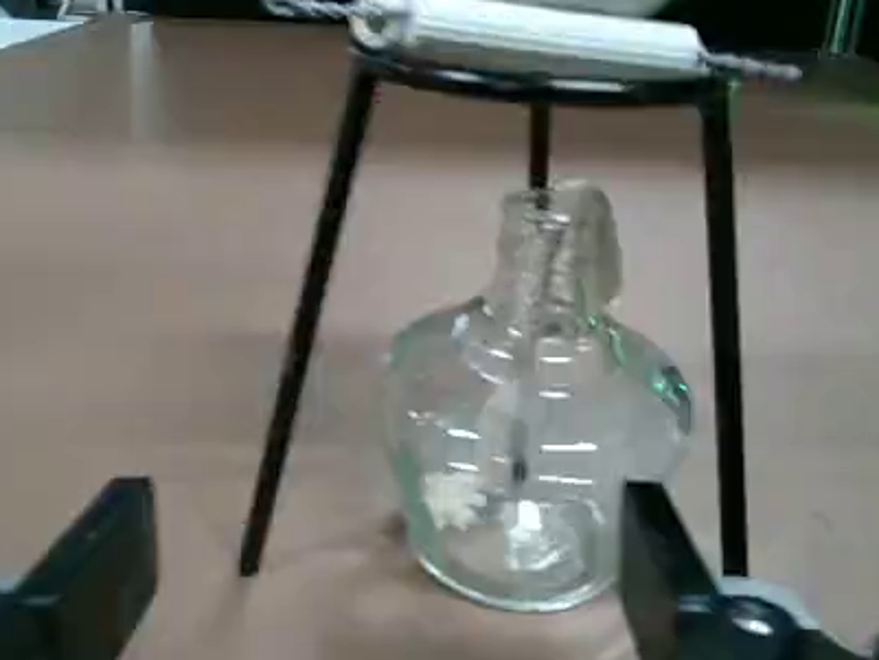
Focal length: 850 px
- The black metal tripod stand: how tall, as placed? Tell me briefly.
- The black metal tripod stand stands 4.9 inches high.
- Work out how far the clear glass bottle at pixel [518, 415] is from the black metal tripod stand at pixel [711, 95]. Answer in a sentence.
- From the clear glass bottle at pixel [518, 415] to the black metal tripod stand at pixel [711, 95] it is 3.0 inches.
